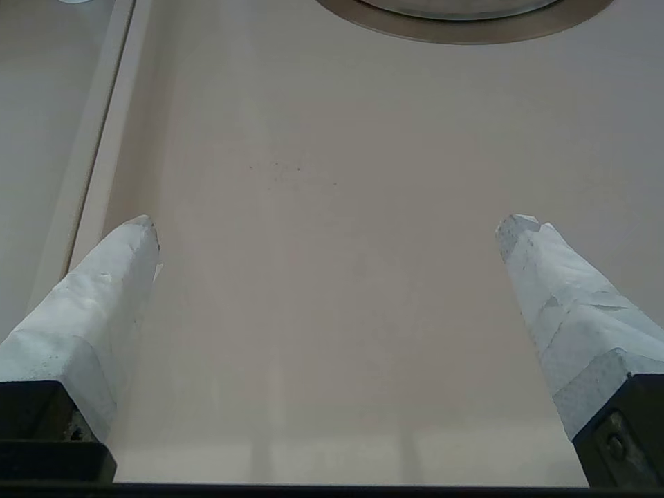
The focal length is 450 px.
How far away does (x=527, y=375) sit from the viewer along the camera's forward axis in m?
0.241

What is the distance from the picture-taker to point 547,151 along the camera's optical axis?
32.0cm

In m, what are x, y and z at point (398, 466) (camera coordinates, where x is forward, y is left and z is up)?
(0.214, -0.031, -0.103)

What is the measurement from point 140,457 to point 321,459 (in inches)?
3.53

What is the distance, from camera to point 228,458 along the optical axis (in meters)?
0.214

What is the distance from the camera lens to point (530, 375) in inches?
9.47

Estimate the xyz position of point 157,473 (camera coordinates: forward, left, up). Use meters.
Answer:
(0.210, 0.085, -0.110)

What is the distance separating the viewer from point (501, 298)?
0.263 meters

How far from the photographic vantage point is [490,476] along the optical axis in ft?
0.697

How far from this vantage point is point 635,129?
330mm

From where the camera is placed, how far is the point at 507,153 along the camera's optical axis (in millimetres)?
320

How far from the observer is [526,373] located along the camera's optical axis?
0.241 metres

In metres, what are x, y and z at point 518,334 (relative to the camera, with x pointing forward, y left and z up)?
(0.252, -0.100, -0.047)
